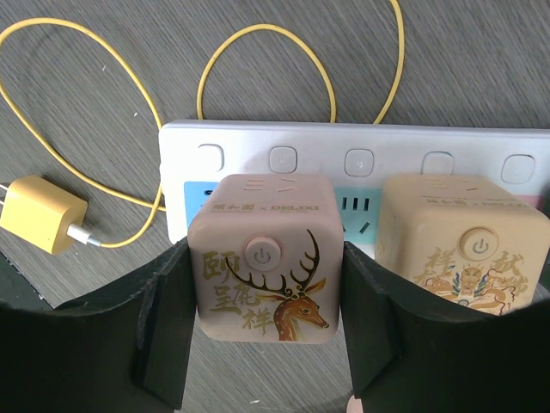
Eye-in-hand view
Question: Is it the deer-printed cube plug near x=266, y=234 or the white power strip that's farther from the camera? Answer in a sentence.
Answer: Of the deer-printed cube plug near x=266, y=234 and the white power strip, the camera is farther from the white power strip.

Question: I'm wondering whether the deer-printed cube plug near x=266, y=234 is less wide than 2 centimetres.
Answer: No

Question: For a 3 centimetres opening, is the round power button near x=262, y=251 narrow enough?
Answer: Yes

